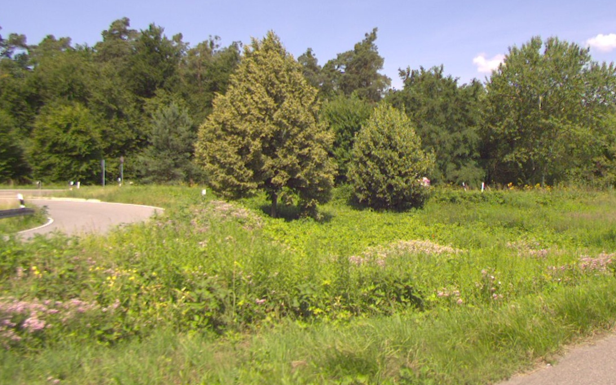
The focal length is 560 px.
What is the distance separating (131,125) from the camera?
67427 millimetres

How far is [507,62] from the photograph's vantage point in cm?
5193

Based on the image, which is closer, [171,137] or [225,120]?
[225,120]

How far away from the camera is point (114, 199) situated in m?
39.3

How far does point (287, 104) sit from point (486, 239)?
11422 mm

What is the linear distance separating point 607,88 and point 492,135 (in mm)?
10881

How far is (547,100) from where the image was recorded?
5649 centimetres

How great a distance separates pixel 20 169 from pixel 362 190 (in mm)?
43778

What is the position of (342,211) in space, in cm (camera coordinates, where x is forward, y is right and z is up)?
(3506, 220, -113)

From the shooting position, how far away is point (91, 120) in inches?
2544

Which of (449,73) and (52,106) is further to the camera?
(52,106)

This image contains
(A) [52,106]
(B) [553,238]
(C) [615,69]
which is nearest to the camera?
(B) [553,238]

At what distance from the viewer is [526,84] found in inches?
2084

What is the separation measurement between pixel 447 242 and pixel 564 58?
33450 mm

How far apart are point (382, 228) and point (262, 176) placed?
21.5 feet

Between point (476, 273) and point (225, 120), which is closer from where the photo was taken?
point (476, 273)

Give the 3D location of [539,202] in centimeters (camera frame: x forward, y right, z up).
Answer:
(3646, 1546, -64)

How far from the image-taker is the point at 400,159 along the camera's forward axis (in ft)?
114

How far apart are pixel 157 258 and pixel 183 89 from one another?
230 ft

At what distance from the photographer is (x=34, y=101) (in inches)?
2623

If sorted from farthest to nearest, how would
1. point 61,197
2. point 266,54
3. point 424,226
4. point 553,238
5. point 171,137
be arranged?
point 171,137 → point 61,197 → point 266,54 → point 424,226 → point 553,238

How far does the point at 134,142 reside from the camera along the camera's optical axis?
224ft

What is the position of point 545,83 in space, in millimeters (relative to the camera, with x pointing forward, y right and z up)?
(48507, 21315, 9410)
